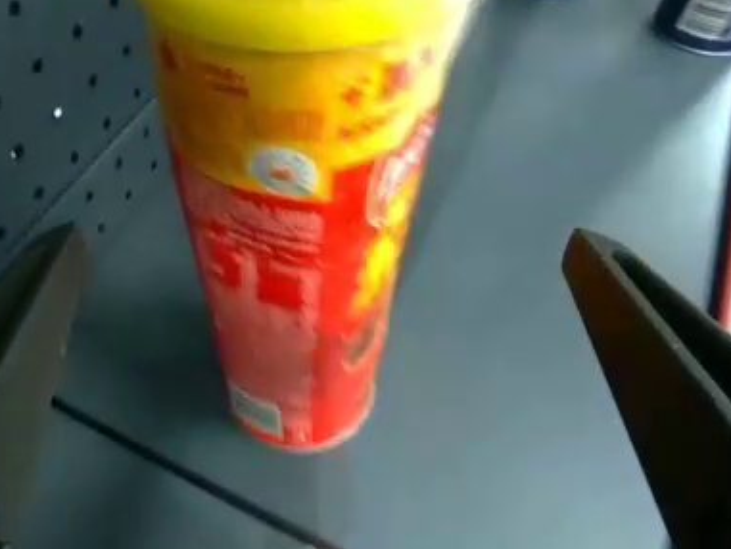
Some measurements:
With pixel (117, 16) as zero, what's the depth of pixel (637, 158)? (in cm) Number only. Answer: 10.5
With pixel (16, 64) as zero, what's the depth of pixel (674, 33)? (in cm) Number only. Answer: 21.4
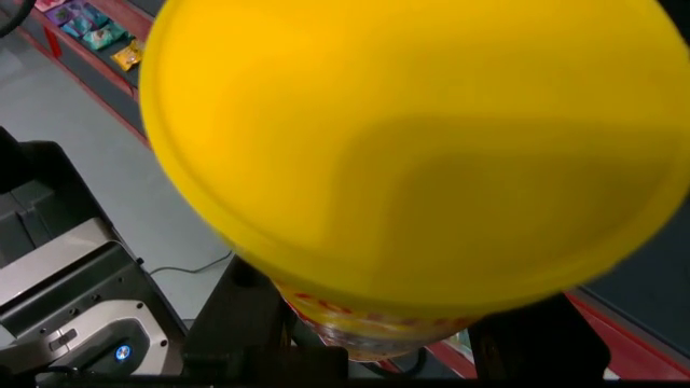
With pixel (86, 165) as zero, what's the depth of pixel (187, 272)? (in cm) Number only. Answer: -23.2
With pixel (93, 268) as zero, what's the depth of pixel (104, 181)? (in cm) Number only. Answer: 103.1
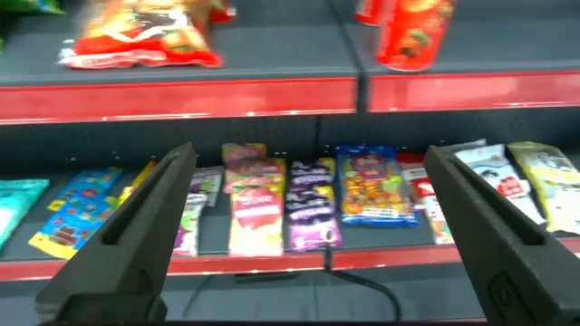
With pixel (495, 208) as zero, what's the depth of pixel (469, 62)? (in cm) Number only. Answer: 24.6
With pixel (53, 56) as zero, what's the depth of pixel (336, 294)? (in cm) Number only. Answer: 57.0
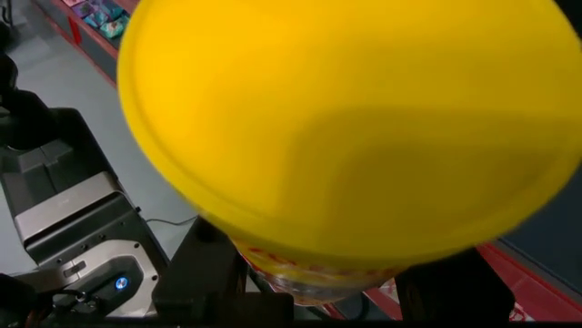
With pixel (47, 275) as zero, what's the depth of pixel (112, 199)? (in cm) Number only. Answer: 6.7
